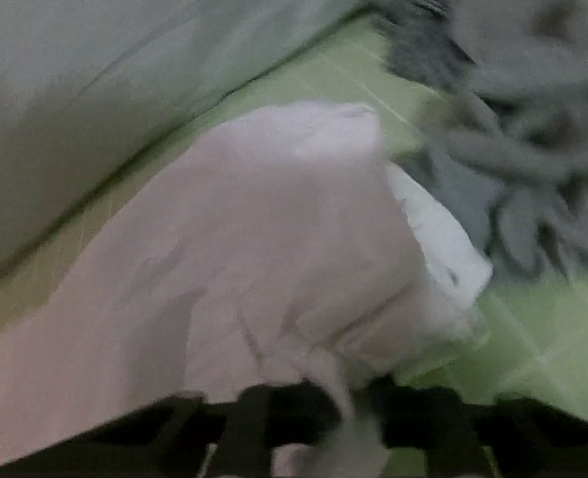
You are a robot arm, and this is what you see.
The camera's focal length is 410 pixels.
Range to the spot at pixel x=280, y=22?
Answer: The spot at pixel x=280, y=22 lies at roughly 39.7cm from the camera.
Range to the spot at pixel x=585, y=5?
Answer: The spot at pixel x=585, y=5 lies at roughly 16.5cm from the camera.
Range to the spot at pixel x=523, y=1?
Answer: The spot at pixel x=523, y=1 lies at roughly 23.1cm from the camera.
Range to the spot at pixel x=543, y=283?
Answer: The spot at pixel x=543, y=283 lies at roughly 16.8cm from the camera.
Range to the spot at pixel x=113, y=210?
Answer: The spot at pixel x=113, y=210 lies at roughly 36.8cm from the camera.
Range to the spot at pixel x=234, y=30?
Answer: The spot at pixel x=234, y=30 lies at roughly 38.1cm from the camera.
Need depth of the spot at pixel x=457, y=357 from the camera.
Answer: Along the camera's viewing axis, the spot at pixel x=457, y=357 is 16.2cm out.
